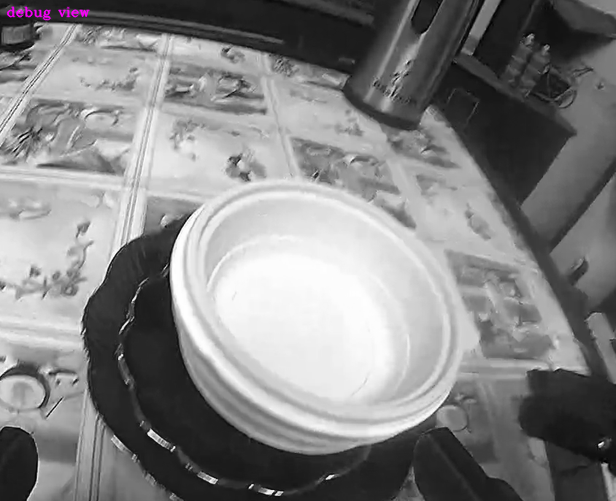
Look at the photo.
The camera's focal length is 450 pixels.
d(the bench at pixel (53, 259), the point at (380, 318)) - 22 centimeters.
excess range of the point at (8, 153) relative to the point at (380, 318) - 7 centimeters.
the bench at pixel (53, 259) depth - 27 centimeters.
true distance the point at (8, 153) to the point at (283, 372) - 31 centimeters.
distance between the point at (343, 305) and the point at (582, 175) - 166 centimeters.
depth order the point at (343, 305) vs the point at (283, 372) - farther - The point at (343, 305).
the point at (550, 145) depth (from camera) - 157 centimeters.
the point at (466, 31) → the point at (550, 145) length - 126 centimeters.
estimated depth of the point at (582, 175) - 149 centimeters.
